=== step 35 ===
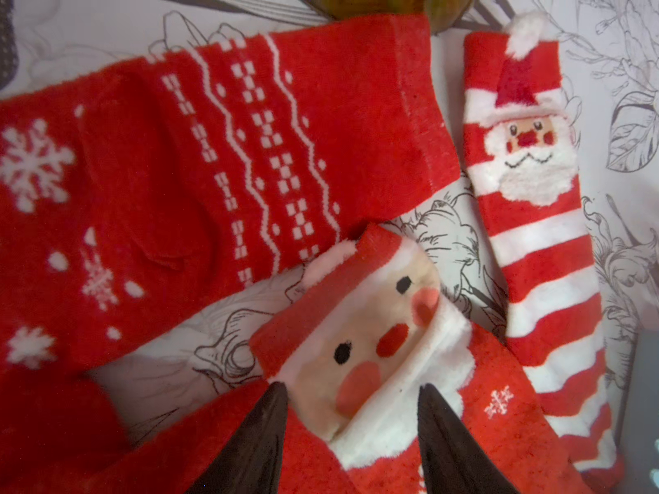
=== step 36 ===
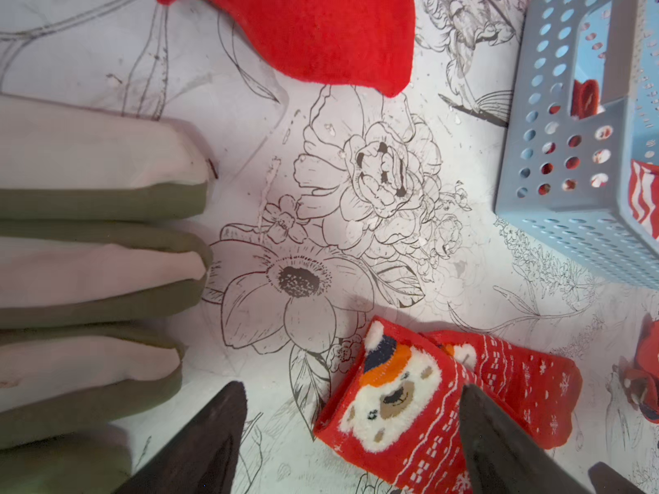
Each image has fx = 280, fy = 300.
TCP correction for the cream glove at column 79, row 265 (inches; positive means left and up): (3.7, 1.5)
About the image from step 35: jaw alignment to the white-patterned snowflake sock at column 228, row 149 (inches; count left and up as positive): (1.8, 2.8)
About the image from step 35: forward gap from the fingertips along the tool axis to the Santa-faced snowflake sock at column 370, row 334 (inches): 0.9
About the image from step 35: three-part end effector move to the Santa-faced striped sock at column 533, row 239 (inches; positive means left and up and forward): (-3.5, 1.0, 2.4)
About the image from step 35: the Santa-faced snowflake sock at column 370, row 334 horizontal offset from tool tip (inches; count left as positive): -0.3
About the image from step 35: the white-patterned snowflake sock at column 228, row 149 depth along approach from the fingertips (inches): 1.6
